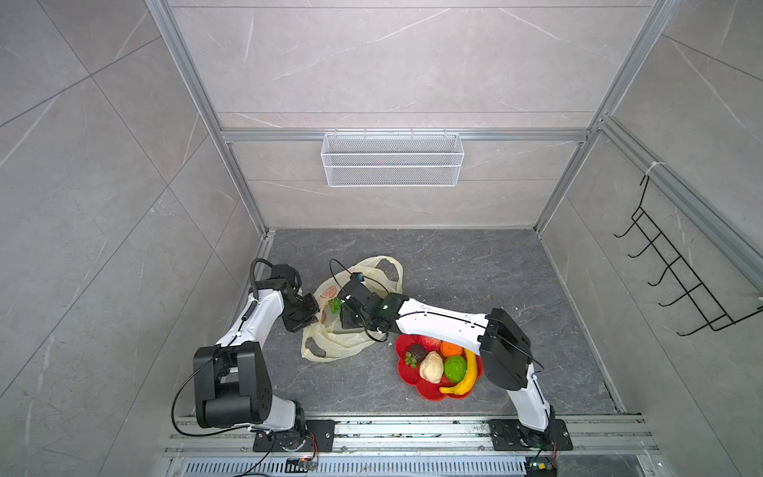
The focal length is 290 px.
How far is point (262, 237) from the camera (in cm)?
125.9
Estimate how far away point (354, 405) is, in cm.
80.1
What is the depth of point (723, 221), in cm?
58.0
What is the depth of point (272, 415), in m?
0.552
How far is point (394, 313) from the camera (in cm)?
60.7
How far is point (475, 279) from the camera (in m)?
1.068
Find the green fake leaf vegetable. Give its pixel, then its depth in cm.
(455, 366), 80.5 cm
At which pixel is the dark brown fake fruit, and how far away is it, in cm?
(419, 351), 84.0 cm
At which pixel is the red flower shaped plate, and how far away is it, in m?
(412, 377), 0.835 m
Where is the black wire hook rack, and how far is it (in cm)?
(713, 317), 60.2 cm
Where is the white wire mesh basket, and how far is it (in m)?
(345, 164), 0.952 m
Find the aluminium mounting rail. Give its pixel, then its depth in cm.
(415, 447), 74.2 cm
